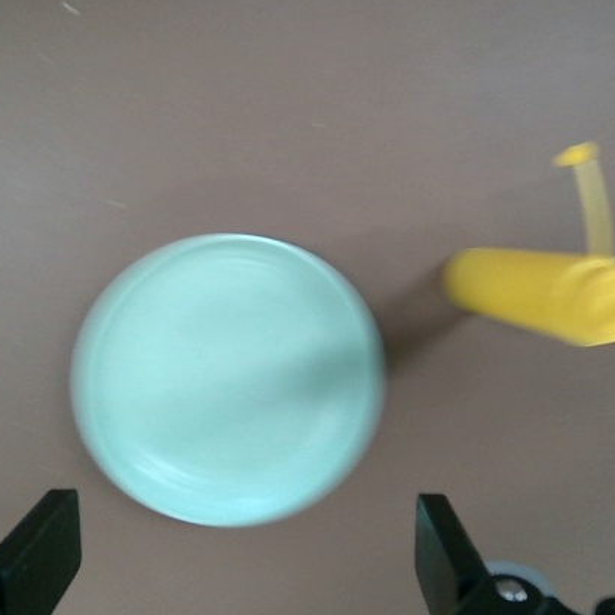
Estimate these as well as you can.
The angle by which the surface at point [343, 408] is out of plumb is 60°.
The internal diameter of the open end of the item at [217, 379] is 18.7cm.
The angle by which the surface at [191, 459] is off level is 7°.
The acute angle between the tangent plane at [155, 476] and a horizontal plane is 28°.
